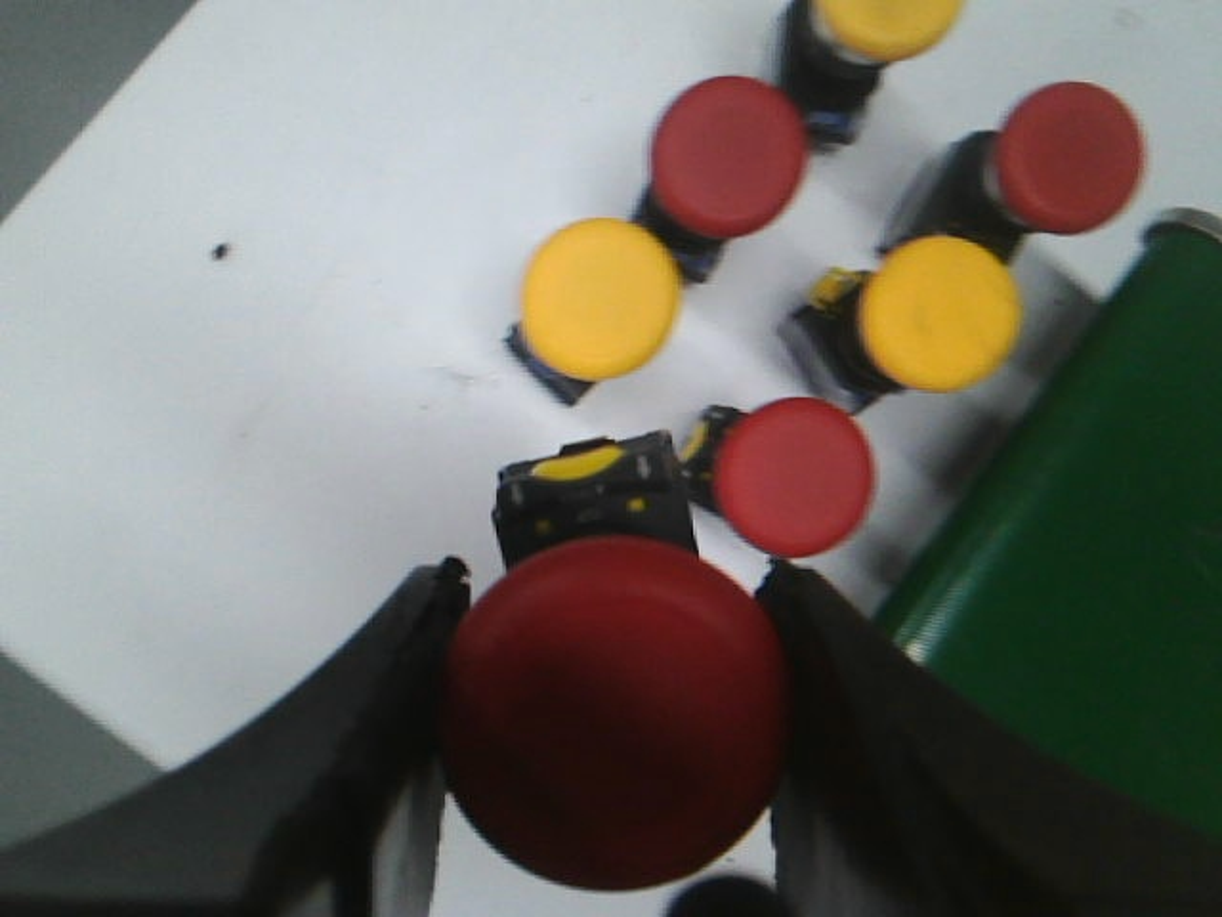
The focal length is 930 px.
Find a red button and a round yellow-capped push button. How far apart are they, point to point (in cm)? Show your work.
Red button: pixel (732, 157), depth ≈ 22.2 cm
Round yellow-capped push button: pixel (600, 291), depth ≈ 21.8 cm
Difference across the image ≈ 4.5 cm
Depth difference = 22.2 − 21.8 = 0.4 cm
Total distance = √(difference across the image² + depth difference²) = √(4.5² + 0.4²) = 4.5 cm
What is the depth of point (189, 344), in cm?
28.1
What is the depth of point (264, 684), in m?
0.278
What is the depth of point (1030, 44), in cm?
31.1
